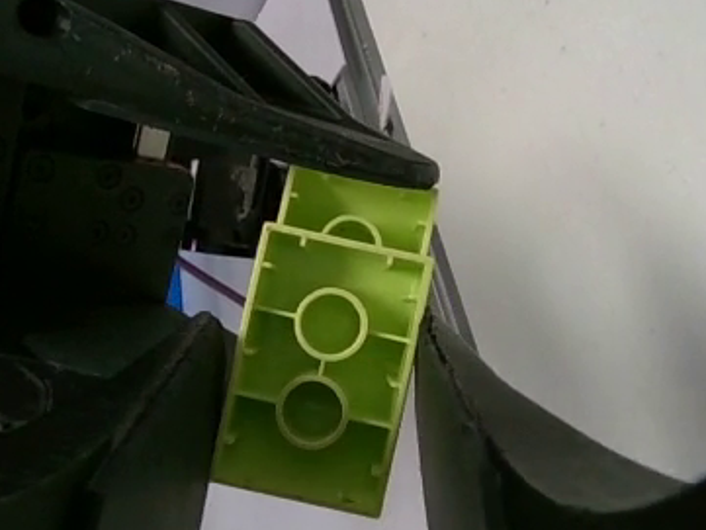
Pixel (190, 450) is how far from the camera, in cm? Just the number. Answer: 11.2
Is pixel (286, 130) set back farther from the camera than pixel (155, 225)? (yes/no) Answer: no
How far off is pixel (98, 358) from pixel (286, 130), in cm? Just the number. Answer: 6.3
